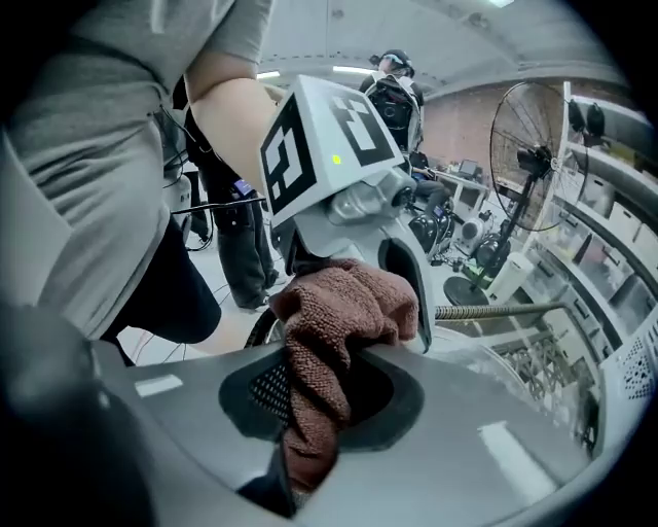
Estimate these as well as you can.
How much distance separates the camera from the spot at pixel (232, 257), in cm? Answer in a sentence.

From the viewpoint of this photo, the spot at pixel (232, 257) is 60.6 centimeters away.

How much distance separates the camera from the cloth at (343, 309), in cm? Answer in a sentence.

From the viewpoint of this photo, the cloth at (343, 309) is 7.5 centimeters away.

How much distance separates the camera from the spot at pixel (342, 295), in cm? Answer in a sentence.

From the viewpoint of this photo, the spot at pixel (342, 295) is 8.1 centimeters away.

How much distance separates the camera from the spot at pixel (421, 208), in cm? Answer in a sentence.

From the viewpoint of this photo, the spot at pixel (421, 208) is 226.6 centimeters away.

